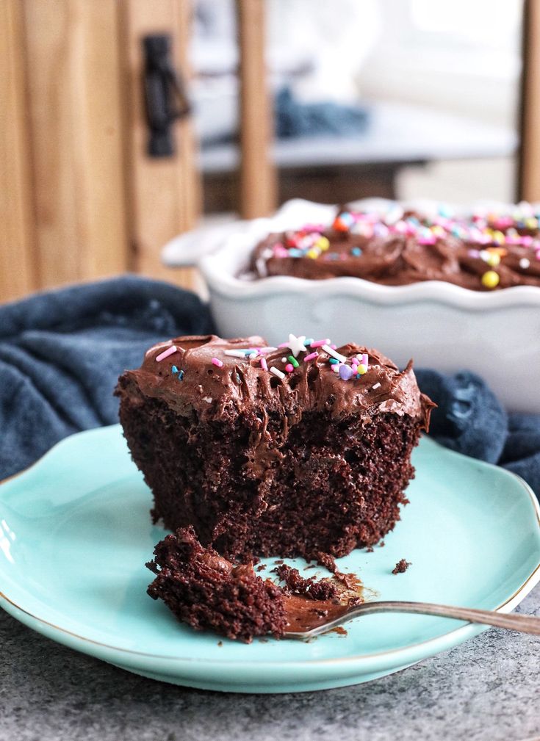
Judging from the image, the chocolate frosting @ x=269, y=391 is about 8.2 cm long.
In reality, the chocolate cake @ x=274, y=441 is 7.9 cm wide.
